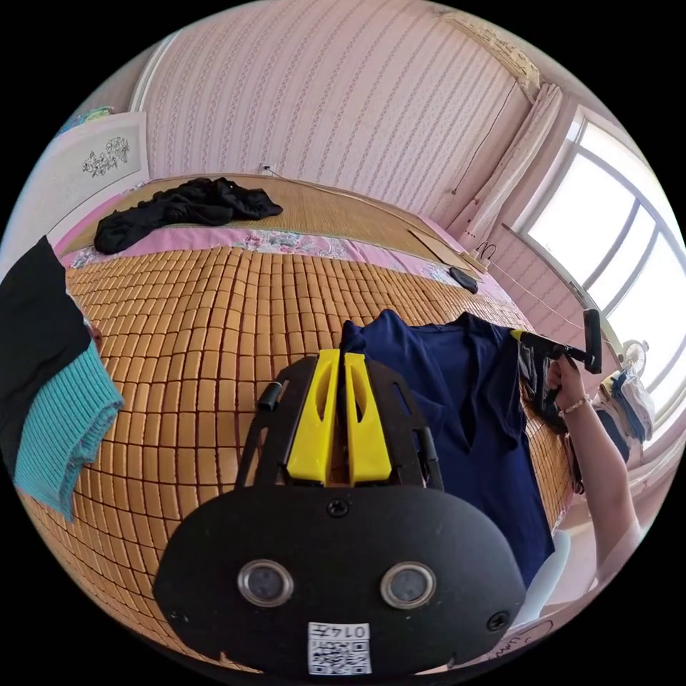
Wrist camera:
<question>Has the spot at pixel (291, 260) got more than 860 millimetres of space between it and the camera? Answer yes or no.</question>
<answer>no</answer>
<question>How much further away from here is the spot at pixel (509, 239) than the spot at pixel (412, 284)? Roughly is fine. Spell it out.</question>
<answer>seven hundred nine millimetres</answer>
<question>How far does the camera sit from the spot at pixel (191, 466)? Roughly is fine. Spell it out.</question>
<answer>one hundred fifty-six millimetres</answer>
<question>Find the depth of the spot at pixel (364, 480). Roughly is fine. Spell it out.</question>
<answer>sixty millimetres</answer>
